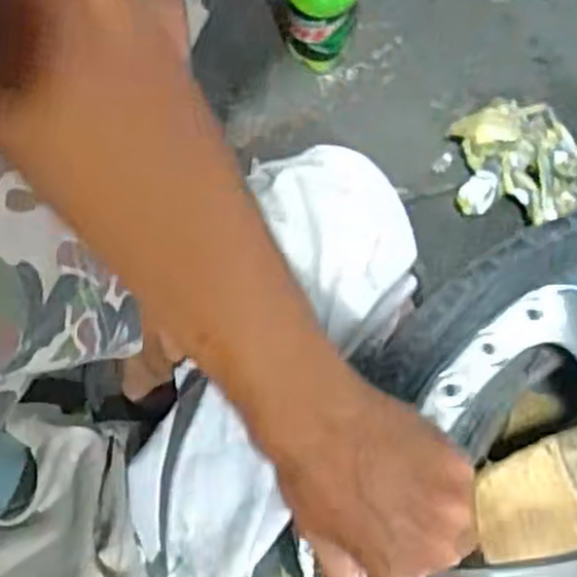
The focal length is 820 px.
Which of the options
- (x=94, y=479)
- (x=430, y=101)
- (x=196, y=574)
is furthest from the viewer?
(x=430, y=101)

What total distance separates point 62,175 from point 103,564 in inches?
14.17

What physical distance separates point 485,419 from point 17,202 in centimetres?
32.3

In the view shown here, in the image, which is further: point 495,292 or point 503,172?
point 503,172

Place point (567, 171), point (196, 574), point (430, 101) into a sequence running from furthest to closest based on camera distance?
point (430, 101), point (567, 171), point (196, 574)

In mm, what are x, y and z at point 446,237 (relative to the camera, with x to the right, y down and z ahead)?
(134, -43, 705)

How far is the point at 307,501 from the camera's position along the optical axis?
37.8 centimetres

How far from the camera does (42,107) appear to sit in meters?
0.235

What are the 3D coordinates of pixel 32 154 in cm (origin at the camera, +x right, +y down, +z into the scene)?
(-7.8, -4.0, 25.1)

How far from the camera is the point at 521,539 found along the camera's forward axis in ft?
1.501

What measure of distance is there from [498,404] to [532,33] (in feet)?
1.265

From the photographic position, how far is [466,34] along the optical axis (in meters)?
0.748

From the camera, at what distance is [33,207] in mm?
325

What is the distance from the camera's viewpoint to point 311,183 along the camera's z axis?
1.988ft

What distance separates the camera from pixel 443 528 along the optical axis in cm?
37.3

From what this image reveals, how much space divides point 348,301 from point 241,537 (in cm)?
17.8

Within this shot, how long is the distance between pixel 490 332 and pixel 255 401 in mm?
185

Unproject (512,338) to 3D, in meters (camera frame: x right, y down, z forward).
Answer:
(0.131, 0.030, 0.483)

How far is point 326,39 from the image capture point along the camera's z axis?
682mm

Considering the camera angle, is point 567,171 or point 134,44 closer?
point 134,44

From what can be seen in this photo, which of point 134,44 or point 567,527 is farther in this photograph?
point 567,527

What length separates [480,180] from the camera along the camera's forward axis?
68.2 cm
